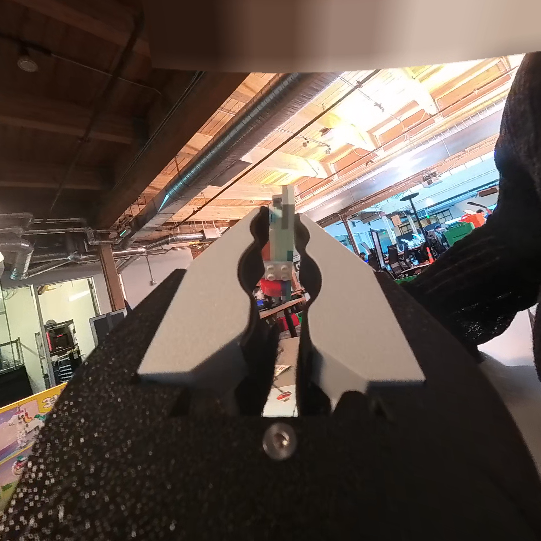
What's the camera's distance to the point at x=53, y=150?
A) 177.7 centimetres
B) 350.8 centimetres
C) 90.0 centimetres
B)
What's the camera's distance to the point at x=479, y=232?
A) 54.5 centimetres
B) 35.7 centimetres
B)
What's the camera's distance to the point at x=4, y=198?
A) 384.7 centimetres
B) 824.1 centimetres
A)
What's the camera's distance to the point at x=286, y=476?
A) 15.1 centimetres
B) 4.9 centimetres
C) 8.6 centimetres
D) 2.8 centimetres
B)
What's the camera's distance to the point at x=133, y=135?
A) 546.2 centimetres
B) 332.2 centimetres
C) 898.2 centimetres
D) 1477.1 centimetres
B)
